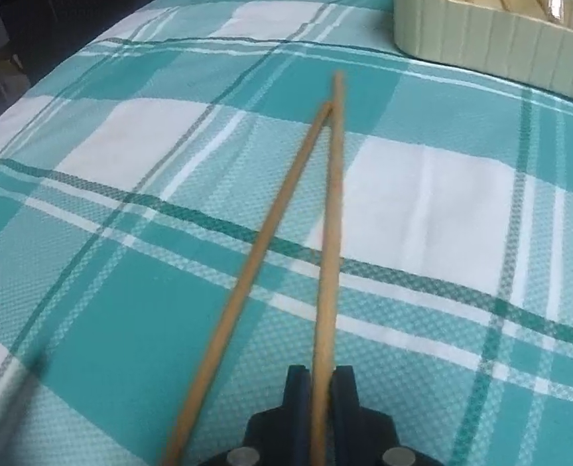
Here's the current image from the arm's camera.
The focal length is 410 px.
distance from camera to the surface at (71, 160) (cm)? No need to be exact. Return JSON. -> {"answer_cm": 23}
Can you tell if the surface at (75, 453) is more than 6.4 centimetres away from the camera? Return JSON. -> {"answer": true}
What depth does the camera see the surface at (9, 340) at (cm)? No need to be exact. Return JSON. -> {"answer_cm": 15}
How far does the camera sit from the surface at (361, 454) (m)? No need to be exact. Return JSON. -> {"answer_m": 0.08}
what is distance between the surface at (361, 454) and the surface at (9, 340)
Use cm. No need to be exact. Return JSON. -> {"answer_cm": 16}
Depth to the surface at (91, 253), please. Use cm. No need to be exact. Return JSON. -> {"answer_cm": 17}
